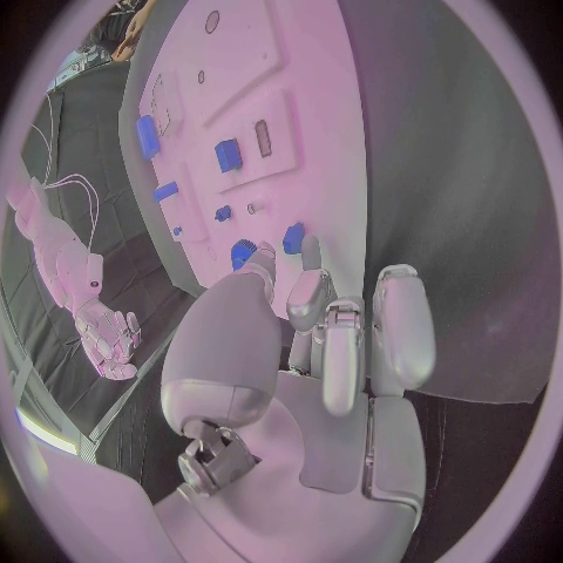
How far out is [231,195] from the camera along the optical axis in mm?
169

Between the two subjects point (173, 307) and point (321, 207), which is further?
point (173, 307)

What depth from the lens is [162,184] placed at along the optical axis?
0.792ft

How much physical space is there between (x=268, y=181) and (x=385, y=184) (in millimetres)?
99

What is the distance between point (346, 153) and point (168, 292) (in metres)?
1.370

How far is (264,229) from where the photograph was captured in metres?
0.170

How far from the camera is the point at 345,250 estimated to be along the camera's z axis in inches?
5.19

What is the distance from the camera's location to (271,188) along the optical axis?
0.138 meters

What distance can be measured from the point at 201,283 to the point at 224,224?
23.5 centimetres

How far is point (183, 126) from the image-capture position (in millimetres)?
148

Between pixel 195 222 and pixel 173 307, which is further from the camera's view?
pixel 173 307

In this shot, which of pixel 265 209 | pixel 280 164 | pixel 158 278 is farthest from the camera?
pixel 158 278

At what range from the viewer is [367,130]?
0.080 meters

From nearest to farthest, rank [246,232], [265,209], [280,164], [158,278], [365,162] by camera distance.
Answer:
[365,162], [280,164], [265,209], [246,232], [158,278]

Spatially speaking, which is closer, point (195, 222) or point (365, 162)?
point (365, 162)

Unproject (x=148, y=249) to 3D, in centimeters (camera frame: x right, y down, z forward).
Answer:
(-91.6, -18.2, 84.7)

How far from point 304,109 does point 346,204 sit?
0.213 feet

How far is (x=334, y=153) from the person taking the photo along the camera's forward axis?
0.313ft

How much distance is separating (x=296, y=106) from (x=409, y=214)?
0.104m

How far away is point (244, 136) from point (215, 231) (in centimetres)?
13.7

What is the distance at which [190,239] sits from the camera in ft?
0.847

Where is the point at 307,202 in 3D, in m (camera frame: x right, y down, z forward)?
(0.020, -0.054, 0.127)

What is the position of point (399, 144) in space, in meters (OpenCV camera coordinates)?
(0.076, -0.072, 0.074)
